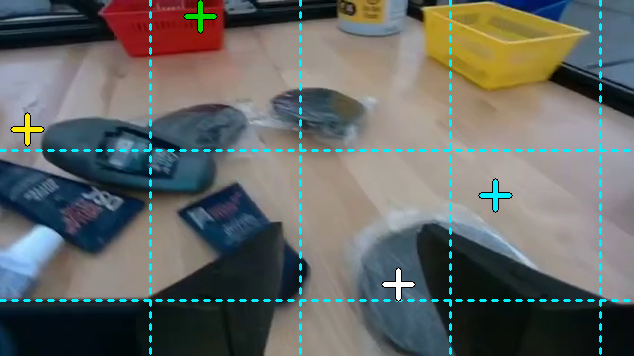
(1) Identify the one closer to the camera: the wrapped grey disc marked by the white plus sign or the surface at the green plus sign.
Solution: the wrapped grey disc marked by the white plus sign
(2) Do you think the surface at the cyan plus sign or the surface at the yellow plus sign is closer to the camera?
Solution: the surface at the cyan plus sign
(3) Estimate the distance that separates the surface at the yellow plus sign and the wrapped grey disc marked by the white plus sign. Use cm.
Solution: 35.3 cm
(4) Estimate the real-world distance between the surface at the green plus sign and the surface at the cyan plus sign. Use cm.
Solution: 40.8 cm
